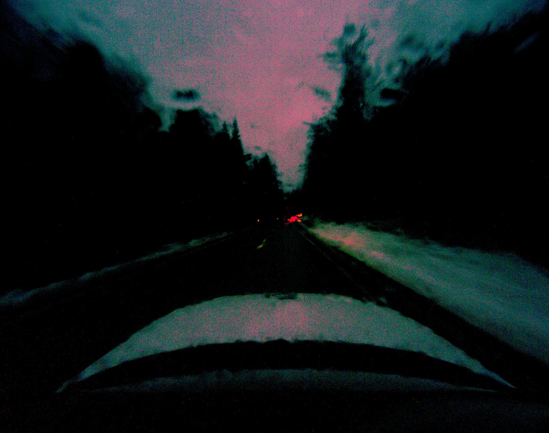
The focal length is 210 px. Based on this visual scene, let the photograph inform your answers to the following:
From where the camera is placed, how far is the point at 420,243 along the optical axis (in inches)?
295

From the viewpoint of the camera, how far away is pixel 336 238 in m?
12.8

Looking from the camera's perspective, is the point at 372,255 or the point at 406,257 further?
the point at 372,255

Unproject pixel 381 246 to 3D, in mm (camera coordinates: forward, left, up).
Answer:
(8819, -4415, -1321)

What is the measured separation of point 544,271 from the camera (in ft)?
12.8

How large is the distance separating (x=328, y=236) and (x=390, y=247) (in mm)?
5865

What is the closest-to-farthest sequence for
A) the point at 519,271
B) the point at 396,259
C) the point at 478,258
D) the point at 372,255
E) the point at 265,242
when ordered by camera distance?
the point at 519,271 < the point at 478,258 < the point at 396,259 < the point at 372,255 < the point at 265,242

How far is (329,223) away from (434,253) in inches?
691

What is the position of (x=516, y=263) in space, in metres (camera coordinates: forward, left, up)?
(4.43, -5.13, -1.02)

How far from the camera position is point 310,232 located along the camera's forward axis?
63.9 ft

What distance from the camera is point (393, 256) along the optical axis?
6950 millimetres

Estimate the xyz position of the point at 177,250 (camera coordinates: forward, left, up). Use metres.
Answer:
(9.78, 4.79, -1.64)

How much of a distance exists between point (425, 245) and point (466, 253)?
1269 millimetres

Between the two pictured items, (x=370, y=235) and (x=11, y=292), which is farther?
(x=370, y=235)

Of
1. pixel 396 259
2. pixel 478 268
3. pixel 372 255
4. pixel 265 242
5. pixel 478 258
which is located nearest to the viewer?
pixel 478 268

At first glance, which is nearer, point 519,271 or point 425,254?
point 519,271

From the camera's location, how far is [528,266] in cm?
420

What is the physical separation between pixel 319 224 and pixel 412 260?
20.7 meters

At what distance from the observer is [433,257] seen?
6.04 m

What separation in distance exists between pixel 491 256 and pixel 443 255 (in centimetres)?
98

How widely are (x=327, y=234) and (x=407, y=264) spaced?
9635 mm

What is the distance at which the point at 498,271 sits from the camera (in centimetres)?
439

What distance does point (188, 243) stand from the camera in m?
13.1
